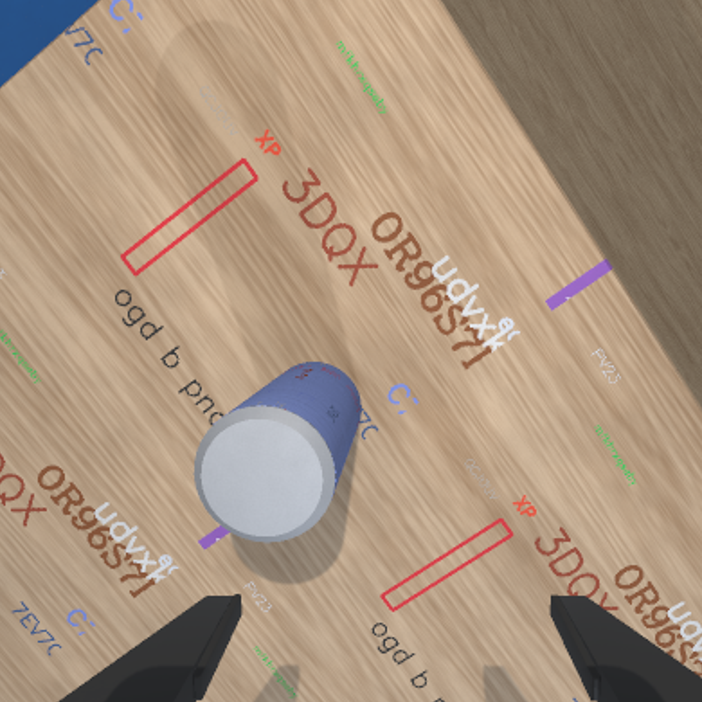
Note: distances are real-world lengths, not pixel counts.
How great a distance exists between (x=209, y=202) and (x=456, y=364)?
0.529 feet

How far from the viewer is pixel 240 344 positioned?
362 millimetres

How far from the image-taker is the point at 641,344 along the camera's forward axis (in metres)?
0.340

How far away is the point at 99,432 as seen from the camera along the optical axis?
0.376 m

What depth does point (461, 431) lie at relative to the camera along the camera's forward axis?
13.98 inches

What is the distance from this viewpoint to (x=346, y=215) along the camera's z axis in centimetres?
34.8

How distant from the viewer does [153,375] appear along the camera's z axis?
369 mm

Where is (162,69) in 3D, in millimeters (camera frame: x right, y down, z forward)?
(-98, -146, 349)

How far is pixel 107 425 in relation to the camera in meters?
0.375

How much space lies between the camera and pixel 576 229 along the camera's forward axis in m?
0.337

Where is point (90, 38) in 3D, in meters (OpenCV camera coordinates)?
(-0.135, -0.161, 0.351)
